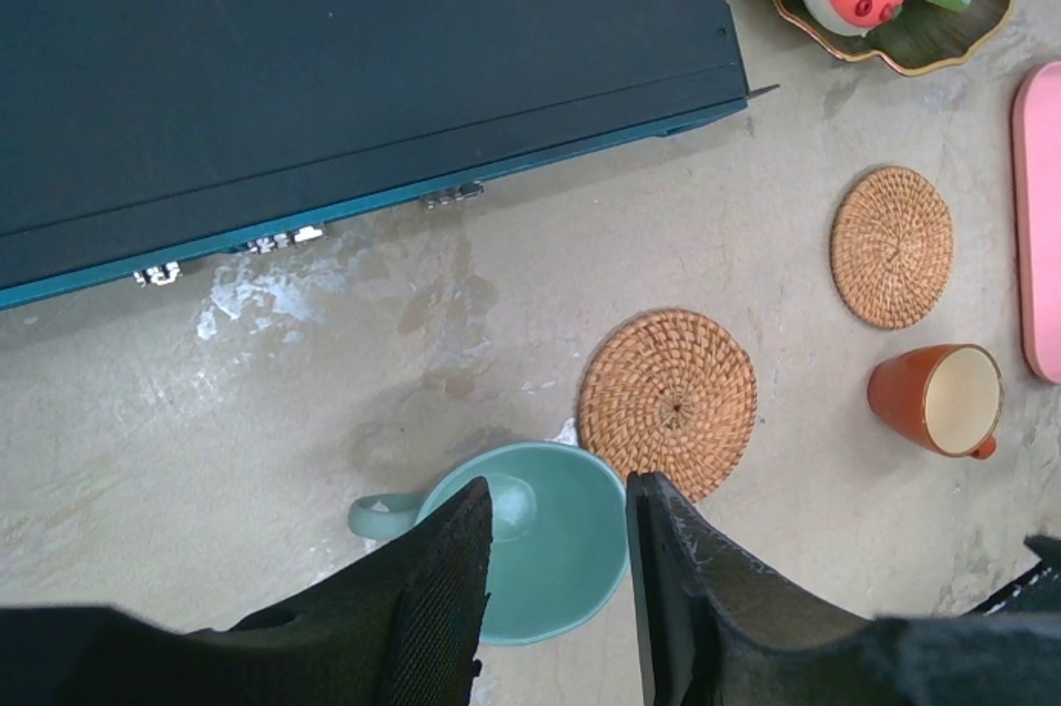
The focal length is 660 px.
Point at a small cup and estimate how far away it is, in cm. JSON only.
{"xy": [935, 392], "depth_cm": 37.1}
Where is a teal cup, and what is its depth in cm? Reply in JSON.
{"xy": [559, 556], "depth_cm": 30.4}
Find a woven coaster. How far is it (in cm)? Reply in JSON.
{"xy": [668, 390], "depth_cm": 35.1}
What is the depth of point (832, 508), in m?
0.414
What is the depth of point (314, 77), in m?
0.235
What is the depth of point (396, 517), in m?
0.291
